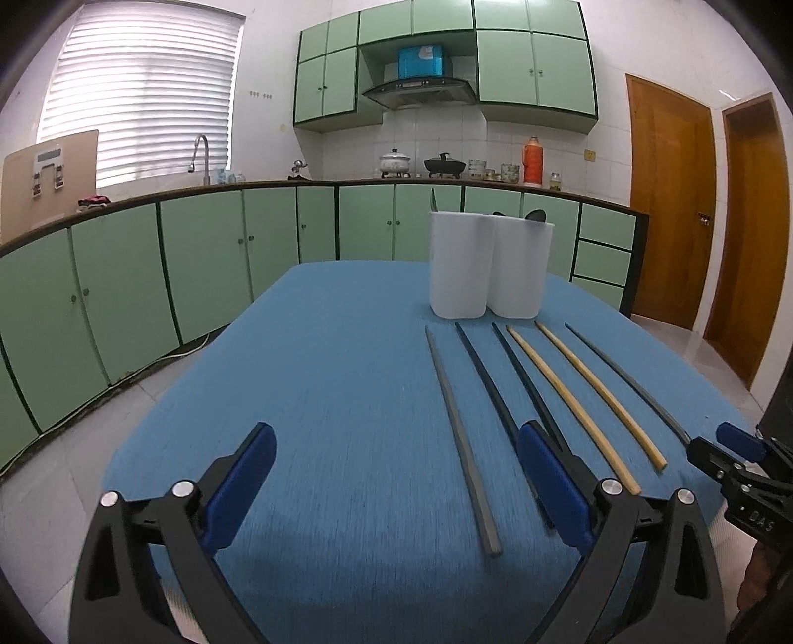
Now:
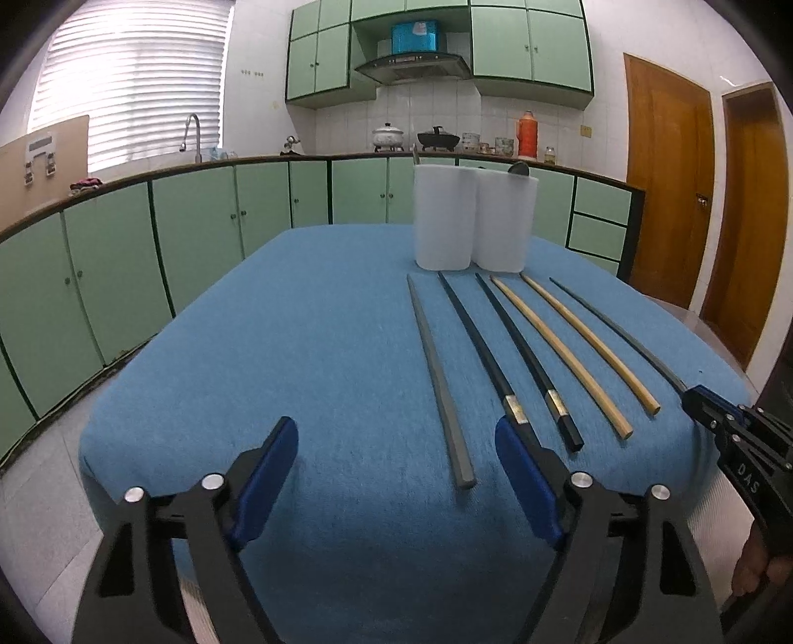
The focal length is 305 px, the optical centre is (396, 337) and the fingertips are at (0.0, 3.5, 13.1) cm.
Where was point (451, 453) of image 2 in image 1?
[479, 524]
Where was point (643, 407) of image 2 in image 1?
[651, 464]
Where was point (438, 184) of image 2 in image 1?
[456, 231]
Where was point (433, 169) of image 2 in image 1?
[452, 216]
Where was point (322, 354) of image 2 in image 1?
[344, 417]
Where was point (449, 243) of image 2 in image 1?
[465, 291]
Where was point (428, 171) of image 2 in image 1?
[446, 219]
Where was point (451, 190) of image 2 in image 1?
[469, 238]
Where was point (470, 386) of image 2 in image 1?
[494, 456]
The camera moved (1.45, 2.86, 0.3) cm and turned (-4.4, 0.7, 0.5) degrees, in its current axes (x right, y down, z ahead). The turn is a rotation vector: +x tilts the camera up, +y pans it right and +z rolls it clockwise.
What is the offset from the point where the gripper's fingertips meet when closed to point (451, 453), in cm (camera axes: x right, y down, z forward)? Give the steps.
In image 1: (479, 524)
Lens distortion: too large to triangulate
Depth ≈ 12.6 cm
Right of the camera ≈ 2.4 cm
Down from the camera ≈ 5.1 cm
Offset = (right, down, depth) - fingertips = (2.4, 5.1, 12.6) - (0.0, 3.5, 13.1) = (2.4, 1.6, -0.5) cm
Between the fingers? maybe
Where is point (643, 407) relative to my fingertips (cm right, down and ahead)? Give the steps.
In image 1: (651, 464)
Lens distortion: too large to triangulate
Depth ≈ 14.6 cm
Right of the camera ≈ 16.0 cm
Down from the camera ≈ 4.5 cm
Offset = (right, down, depth) - fingertips = (16.0, 4.5, 14.6) - (0.0, 3.5, 13.1) = (16.0, 1.0, 1.5) cm
Between the fingers? no
